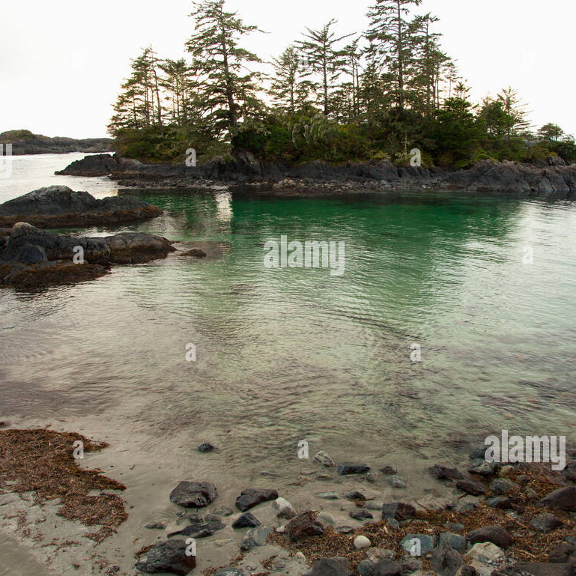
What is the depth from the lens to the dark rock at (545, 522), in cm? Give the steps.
Edge pixels: (529, 522), (560, 522)
True size across the line of sight: about 38.1 cm
Size in the image = 560 - 529 = 31 px
Focal length: about 490 px
Distance = focal length * true size / size in the image = 490 * 38.1 / 31 = 602.2 cm
